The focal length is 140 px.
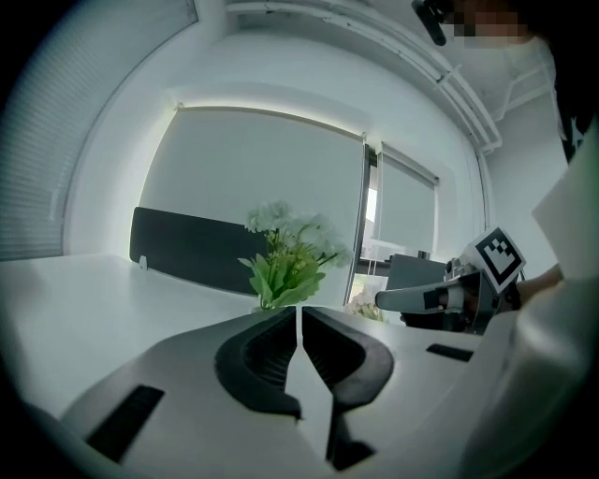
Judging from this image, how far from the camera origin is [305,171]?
0.681 metres

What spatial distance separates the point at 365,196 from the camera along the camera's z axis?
0.838m

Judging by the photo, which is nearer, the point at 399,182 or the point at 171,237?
the point at 171,237

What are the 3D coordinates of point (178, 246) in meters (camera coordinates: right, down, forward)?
(-0.448, 0.028, 0.429)

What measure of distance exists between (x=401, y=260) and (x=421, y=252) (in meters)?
0.752

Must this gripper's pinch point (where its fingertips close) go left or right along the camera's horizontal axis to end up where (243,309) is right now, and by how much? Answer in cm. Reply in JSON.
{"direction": "left", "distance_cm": 17.6}

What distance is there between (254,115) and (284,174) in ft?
1.419

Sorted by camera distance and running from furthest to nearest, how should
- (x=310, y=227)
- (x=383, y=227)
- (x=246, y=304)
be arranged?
(x=383, y=227), (x=246, y=304), (x=310, y=227)

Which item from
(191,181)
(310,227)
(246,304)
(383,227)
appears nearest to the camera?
(310,227)

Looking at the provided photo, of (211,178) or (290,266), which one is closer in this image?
(290,266)

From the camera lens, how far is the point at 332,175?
70.7 centimetres

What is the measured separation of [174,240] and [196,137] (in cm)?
61.1

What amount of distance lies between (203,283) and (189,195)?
44.5 centimetres

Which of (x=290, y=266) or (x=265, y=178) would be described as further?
(x=265, y=178)

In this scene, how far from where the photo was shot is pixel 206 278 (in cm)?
44.9

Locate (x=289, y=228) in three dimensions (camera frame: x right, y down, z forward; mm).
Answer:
(-10, -11, 149)

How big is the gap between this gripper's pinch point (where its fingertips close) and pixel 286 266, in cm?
5.8

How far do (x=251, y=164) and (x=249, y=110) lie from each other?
382mm

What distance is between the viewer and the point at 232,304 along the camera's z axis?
39.6 centimetres

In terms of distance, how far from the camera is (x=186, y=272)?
438mm

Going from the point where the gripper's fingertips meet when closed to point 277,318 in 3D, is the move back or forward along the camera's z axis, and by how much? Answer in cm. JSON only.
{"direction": "back", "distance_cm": 2.4}

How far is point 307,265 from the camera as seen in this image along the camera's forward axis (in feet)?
0.526

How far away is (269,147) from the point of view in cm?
65.1

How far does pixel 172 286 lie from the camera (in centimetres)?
37.5

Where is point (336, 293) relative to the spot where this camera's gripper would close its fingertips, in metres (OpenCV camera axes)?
(0.185, 0.231, 0.588)

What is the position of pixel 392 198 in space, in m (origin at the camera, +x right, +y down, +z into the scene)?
(0.614, -0.266, 0.816)

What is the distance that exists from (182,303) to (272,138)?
2.677 ft
